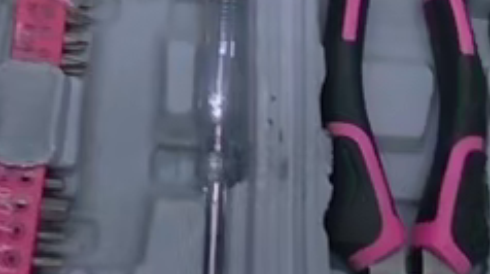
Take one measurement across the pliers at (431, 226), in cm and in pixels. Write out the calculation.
Actual span ≈ 4.9 cm
Endpoints: (326, 228), (488, 225)
Span in the image = √((488 - 326)² + (228 - 225)²) = 162 px
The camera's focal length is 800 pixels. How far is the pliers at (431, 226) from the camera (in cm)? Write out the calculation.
Distance = focal length × actual span / span in the image = 800 × 4.9 / 162 = 24.2 cm
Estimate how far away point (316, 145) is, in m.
0.245
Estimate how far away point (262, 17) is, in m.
0.258
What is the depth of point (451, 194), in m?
0.240
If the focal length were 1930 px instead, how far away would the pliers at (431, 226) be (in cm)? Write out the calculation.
Distance = focal length × actual span / span in the image = 1930 × 4.9 / 162 = 58.4 cm
